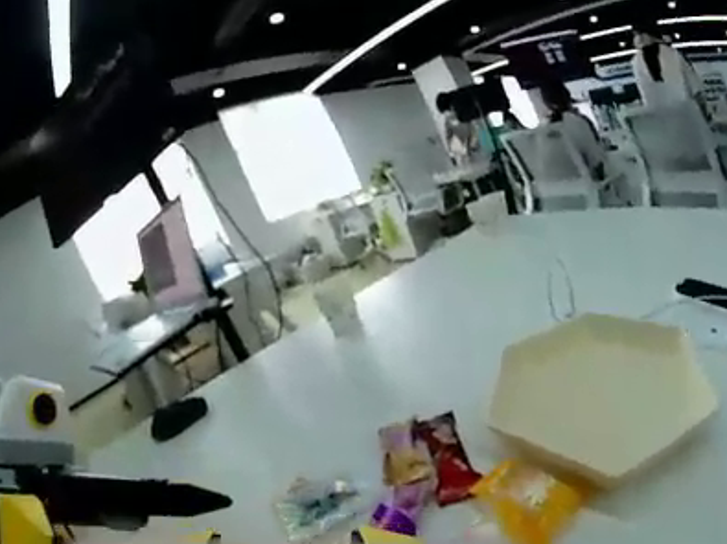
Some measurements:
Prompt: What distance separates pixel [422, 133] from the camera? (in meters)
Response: 6.084

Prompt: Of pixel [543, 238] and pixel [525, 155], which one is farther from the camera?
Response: pixel [525, 155]

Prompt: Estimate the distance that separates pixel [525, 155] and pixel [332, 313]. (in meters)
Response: 1.760

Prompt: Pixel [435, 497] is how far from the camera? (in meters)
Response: 0.250

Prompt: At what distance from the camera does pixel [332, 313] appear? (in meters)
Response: 0.652

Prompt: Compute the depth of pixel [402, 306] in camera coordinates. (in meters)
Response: 0.688

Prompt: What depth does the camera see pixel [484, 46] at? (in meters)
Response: 5.372

